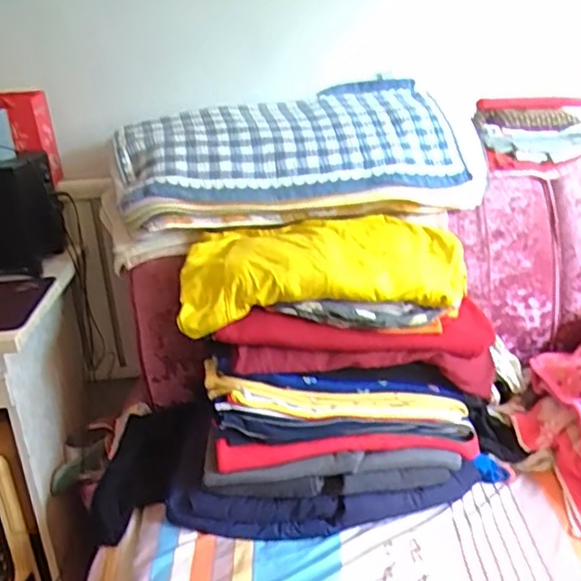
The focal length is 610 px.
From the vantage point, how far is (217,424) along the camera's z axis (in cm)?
98.3

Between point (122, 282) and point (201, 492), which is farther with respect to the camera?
point (122, 282)

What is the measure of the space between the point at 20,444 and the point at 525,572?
855 millimetres

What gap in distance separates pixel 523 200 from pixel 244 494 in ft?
2.684

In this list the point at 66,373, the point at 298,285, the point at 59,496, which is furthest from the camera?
the point at 66,373

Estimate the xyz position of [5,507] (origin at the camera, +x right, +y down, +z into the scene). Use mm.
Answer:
(-524, 399, 1130)

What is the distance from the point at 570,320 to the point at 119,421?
0.966m

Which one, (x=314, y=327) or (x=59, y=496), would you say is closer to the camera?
(x=314, y=327)

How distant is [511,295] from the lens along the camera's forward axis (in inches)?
50.02

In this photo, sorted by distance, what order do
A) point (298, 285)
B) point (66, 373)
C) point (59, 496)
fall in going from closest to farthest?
point (298, 285) → point (59, 496) → point (66, 373)

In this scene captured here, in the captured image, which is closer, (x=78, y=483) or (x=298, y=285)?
(x=298, y=285)

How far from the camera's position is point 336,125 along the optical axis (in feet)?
4.140

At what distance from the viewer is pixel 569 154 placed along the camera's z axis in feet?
4.245

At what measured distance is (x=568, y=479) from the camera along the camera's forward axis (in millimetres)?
1054

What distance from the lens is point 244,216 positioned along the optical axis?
1163 millimetres

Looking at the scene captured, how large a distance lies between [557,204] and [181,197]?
2.542 feet

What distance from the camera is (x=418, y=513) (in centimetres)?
102.1

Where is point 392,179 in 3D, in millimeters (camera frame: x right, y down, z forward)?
(193, -208, 1155)

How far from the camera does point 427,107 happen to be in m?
1.258

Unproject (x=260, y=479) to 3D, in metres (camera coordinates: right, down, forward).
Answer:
(-0.048, 0.300, 0.973)

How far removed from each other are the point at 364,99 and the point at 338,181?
286 mm

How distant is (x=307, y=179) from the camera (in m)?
1.154

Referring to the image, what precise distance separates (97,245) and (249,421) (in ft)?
1.882
